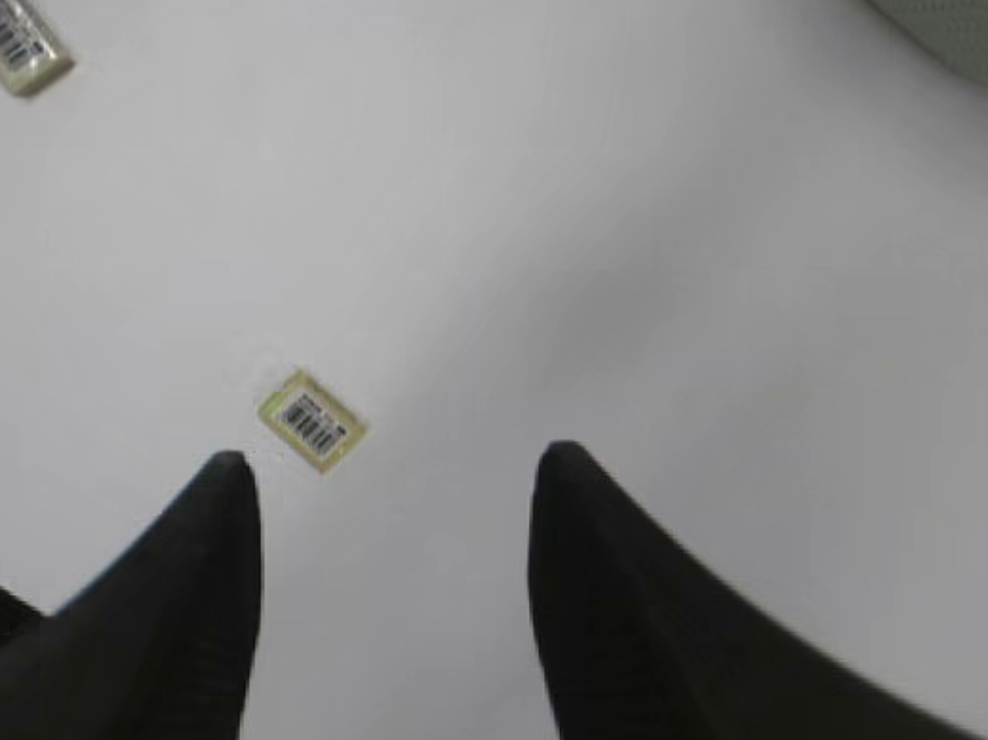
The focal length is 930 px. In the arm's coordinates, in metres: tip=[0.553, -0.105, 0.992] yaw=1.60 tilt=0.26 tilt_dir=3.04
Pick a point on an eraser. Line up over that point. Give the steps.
Eraser: at (311, 419)
Where the gripper would land: (368, 301)
Gap right in the picture ~ -0.021 m
Gap up in the picture ~ -0.039 m
Picture right, in the arm's axes = (cos(yaw), sin(yaw)) = (cos(1.60), sin(1.60)) = (-0.029, 1.000)
Picture up, in the arm's axes = (-sin(yaw), cos(yaw)) = (-1.000, -0.029)
Move = gap right * picture right + gap up * picture up = -0.021 * (-0.029, 1.000) + (-0.039) * (-1.000, -0.029) = (0.040, -0.020) m
Goal = tip + move = (0.553, -0.105) + (0.040, -0.020) = (0.593, -0.125) m
Length of the move = sqrt(0.040**2 + (-0.020)**2) = 0.045 m
Lined up to begin with (within 0.02 m)? 0.045 >= 0.02, so no
